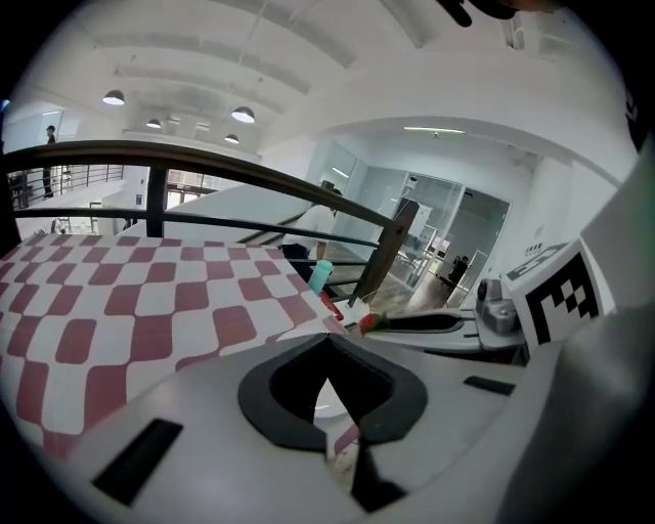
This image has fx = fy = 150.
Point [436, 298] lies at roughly 3.08 m from the camera.
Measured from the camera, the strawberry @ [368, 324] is 0.14 m away.
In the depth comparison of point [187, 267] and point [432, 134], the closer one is point [187, 267].
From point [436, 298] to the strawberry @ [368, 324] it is 3.94 m.
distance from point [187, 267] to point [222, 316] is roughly 0.18 m
